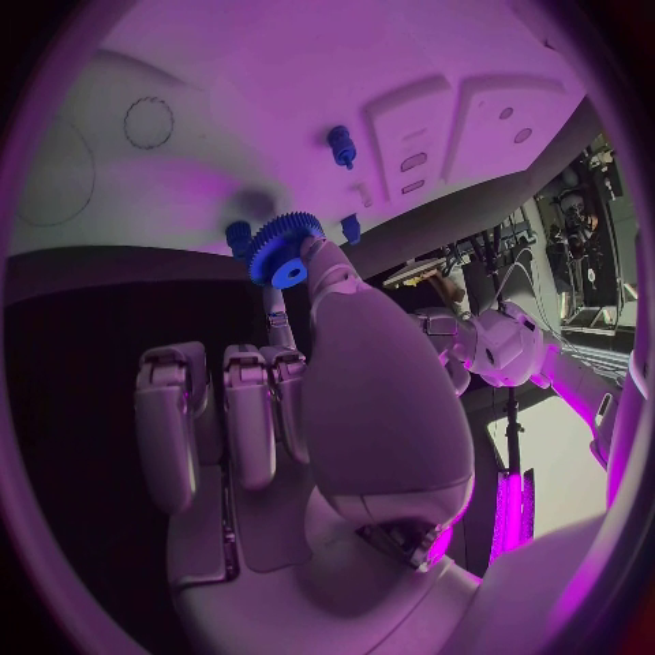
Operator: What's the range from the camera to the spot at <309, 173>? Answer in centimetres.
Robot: 11.4 centimetres.
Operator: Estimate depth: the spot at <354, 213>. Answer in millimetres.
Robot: 189 millimetres.
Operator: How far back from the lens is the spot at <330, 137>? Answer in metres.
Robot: 0.087 metres.
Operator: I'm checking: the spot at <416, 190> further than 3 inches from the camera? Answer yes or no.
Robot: Yes.
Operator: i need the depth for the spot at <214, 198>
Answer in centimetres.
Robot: 9.9 centimetres.
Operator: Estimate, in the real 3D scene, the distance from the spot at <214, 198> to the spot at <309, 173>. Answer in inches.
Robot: 2.6 inches.
